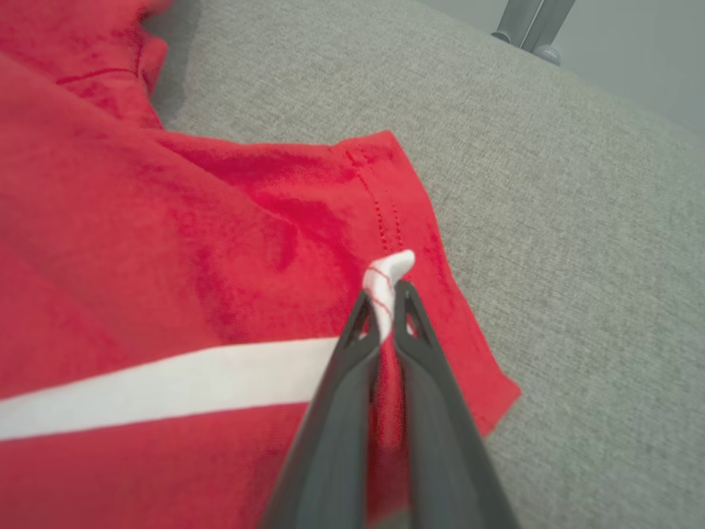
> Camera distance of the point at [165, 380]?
~8.8 centimeters.
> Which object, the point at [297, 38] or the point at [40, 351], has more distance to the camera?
The point at [297, 38].
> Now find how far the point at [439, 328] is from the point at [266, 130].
~9.3 centimeters.
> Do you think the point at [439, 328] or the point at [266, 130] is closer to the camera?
The point at [439, 328].
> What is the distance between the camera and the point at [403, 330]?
~8.4 centimeters.
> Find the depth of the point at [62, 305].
~9.1 centimeters.
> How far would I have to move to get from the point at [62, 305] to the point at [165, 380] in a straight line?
~3.2 centimeters.
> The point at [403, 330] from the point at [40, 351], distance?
~8.7 centimeters.
